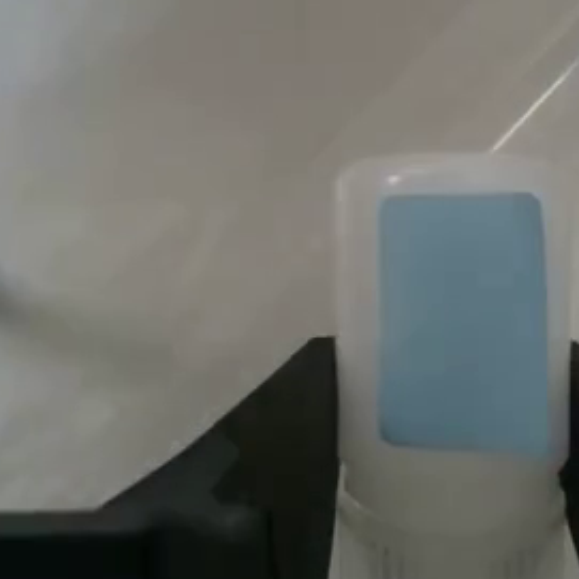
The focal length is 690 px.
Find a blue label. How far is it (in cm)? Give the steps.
Position in the image: (456, 313)
Endpoints: (463, 195), (463, 449)
Size in the image = 449 - 195 = 254 px
Actual size ≈ 3.0 cm
Distance = focal length · actual size / size in the image = 690 · 3.0 / 254 = 8.1 cm
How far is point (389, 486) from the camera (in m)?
0.086
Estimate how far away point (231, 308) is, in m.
0.184
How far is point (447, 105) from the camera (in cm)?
19.6
